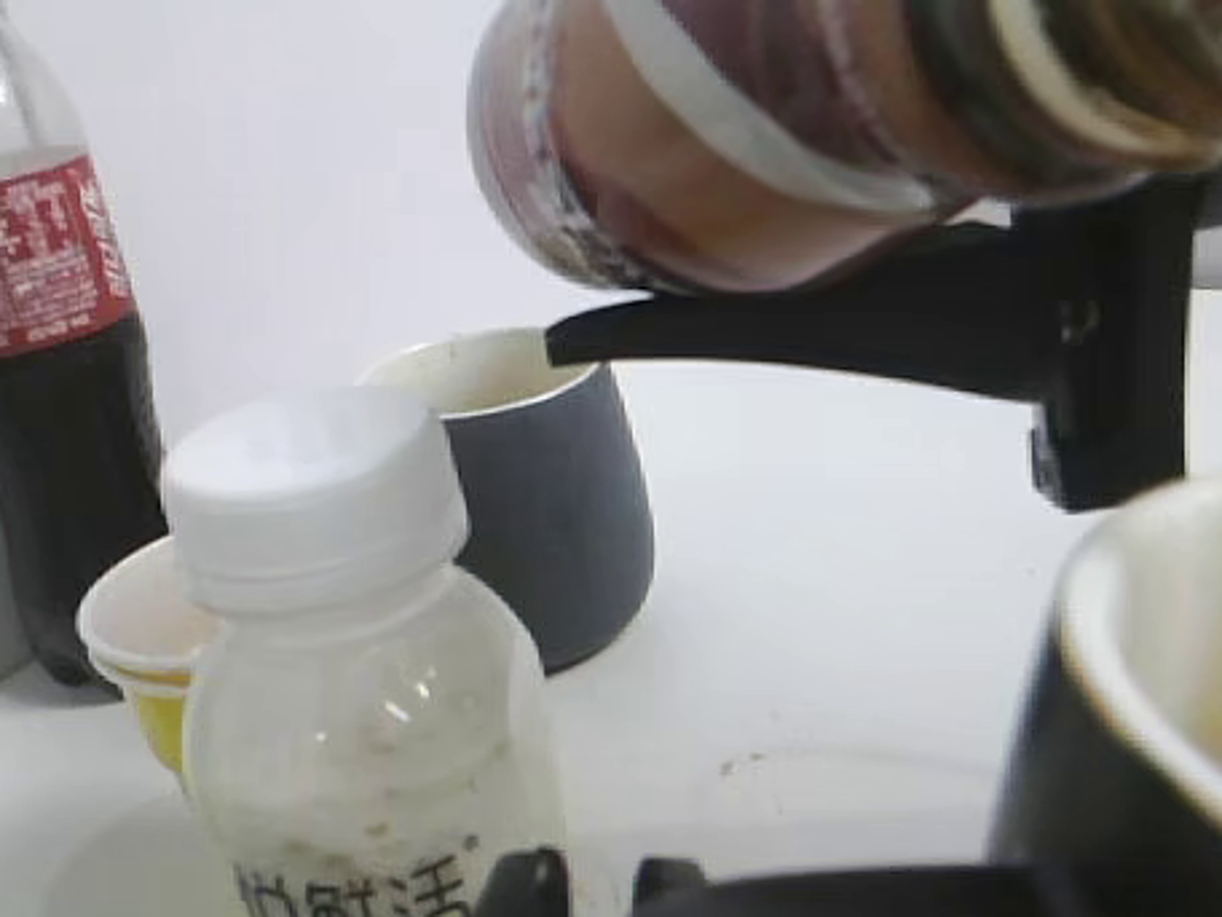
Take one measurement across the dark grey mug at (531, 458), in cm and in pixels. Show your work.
Actual size ~ 11.2 cm
Edges: (468, 336), (622, 630)
Apparent size = sqrt((622 - 468)**2 + (630 - 336)**2) = 332 px
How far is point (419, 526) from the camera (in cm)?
18.1
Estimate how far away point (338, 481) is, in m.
0.172
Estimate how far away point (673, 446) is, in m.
0.548
